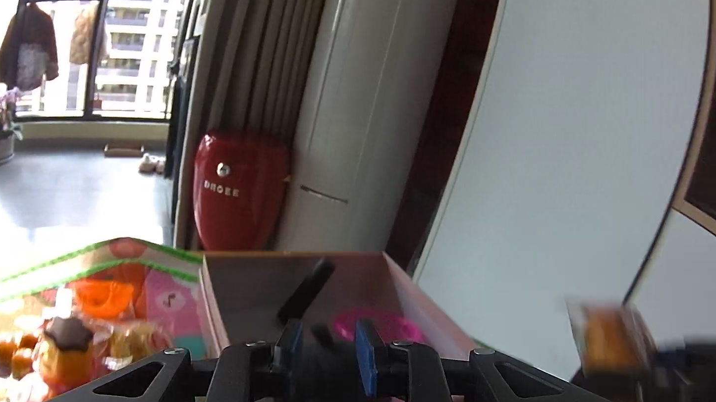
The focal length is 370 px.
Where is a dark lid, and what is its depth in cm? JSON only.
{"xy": [65, 346], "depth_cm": 19.6}
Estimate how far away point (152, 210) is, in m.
1.674
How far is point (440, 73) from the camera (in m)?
1.009
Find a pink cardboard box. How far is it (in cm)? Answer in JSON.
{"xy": [431, 307], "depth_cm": 32.6}
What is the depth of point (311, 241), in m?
1.017
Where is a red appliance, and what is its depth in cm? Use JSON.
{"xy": [238, 188], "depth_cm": 89.3}
